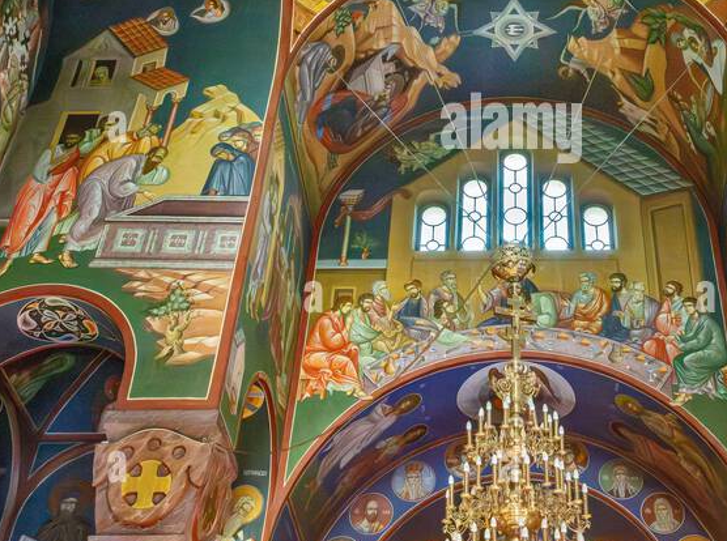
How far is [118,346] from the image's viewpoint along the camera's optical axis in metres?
11.5

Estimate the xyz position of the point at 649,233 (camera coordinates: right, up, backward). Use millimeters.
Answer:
(3754, 483, -13838)

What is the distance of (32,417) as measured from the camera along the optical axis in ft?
40.8

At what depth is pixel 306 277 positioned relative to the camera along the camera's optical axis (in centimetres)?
1394

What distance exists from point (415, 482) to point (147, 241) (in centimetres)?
566

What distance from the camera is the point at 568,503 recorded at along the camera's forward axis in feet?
34.2

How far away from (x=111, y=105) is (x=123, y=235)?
1533 mm

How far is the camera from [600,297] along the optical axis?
44.2 feet

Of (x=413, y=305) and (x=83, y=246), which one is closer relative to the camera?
(x=83, y=246)

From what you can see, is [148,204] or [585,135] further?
[585,135]

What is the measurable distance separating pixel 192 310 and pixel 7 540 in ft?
11.3

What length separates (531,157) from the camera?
1470cm

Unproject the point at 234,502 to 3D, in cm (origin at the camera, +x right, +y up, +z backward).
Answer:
(-135, -250, -1226)

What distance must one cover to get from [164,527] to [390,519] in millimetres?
5488

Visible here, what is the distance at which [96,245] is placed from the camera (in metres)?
11.2

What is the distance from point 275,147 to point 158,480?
13.1ft

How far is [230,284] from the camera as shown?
10847 mm

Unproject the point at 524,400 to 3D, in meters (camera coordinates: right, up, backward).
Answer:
(1.66, -1.32, -11.00)

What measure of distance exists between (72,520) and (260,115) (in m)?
4.77

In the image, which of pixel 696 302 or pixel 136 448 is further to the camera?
pixel 696 302

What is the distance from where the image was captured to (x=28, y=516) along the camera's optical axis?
12.2 metres
